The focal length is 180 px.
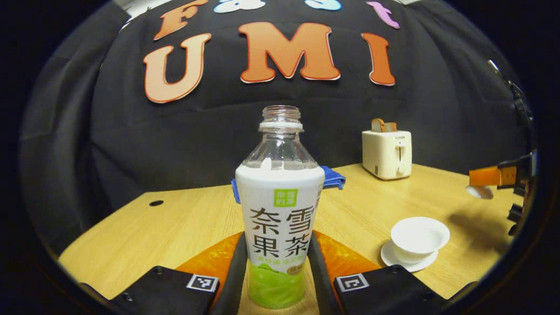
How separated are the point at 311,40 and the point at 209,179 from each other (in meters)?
0.719

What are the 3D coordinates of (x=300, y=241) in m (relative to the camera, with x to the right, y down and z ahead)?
(0.014, 0.064, 0.103)

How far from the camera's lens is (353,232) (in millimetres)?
267

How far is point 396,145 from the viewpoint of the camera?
42.3 centimetres

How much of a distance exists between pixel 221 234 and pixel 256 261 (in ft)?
0.759

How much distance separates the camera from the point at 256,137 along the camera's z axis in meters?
0.597

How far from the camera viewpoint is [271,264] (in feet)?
0.343

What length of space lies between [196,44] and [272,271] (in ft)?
2.451

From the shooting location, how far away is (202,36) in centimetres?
44.9

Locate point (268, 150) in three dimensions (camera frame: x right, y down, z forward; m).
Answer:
(-0.007, -0.005, 0.103)

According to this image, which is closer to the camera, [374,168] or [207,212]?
[207,212]

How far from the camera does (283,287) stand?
11.0 cm

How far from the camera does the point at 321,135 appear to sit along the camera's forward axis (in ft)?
2.067

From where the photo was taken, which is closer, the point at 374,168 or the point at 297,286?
the point at 297,286

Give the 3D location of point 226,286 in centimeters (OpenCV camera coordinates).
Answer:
(-2.7, 7.6, 6.2)

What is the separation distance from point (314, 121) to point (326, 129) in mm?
60

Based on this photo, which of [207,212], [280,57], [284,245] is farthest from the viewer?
[280,57]

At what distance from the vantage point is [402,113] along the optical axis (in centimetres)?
65.9

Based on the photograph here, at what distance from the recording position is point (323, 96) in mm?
584

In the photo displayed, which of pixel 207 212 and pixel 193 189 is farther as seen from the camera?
pixel 193 189

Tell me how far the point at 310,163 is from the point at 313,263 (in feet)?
0.268

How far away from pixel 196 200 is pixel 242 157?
0.236 meters

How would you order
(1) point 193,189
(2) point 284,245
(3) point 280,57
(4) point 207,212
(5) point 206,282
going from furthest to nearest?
(1) point 193,189 → (3) point 280,57 → (4) point 207,212 → (2) point 284,245 → (5) point 206,282
